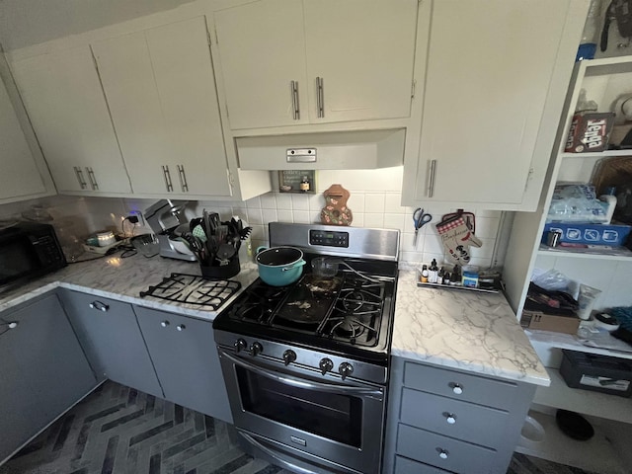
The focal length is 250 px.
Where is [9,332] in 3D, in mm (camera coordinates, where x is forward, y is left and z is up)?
(1362, 1645, -511)

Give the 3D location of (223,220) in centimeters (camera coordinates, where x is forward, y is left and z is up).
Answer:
(173, 63, 11)

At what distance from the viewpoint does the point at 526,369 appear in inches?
32.4

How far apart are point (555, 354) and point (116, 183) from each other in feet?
8.70

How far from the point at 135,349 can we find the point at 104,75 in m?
1.52

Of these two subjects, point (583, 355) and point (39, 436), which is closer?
point (583, 355)

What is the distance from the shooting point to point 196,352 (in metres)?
1.33

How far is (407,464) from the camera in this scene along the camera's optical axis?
1.12 m

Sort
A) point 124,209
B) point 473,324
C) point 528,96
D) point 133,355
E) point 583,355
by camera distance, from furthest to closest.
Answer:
1. point 124,209
2. point 133,355
3. point 583,355
4. point 473,324
5. point 528,96

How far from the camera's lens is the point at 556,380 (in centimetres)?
135

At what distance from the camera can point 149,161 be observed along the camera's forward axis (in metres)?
1.38

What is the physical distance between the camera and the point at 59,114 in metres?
1.46

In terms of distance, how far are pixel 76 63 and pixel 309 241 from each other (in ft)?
4.99

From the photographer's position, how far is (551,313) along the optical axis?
3.74 feet

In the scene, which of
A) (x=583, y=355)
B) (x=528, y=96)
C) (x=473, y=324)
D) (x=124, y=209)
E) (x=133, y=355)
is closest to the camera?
(x=528, y=96)

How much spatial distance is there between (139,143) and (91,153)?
401 mm

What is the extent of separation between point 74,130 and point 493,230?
2369 millimetres

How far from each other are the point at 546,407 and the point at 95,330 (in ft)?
9.08

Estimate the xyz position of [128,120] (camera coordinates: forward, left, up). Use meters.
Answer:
(1.33, 0.98, 0.61)

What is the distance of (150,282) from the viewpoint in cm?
146

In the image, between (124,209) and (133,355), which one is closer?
(133,355)

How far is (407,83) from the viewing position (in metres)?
0.91

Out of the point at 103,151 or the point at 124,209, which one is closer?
the point at 103,151
